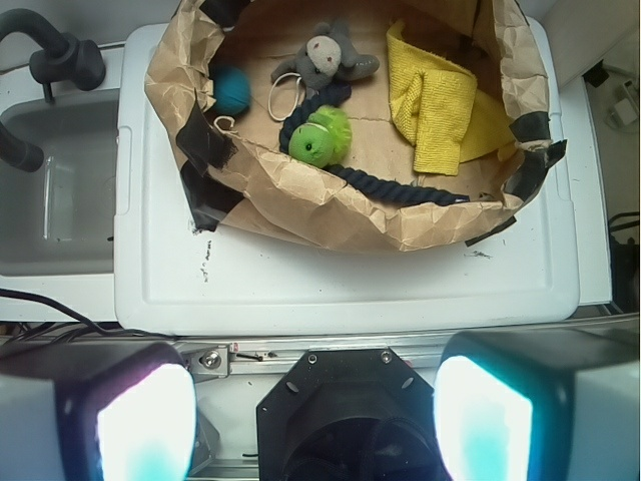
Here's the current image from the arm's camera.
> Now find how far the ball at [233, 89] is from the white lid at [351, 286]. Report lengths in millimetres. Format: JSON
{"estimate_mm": 191}
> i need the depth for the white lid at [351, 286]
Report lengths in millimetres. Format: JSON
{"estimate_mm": 281}
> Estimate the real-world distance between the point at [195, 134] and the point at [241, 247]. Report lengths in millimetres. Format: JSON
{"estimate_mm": 116}
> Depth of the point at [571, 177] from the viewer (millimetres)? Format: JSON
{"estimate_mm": 286}
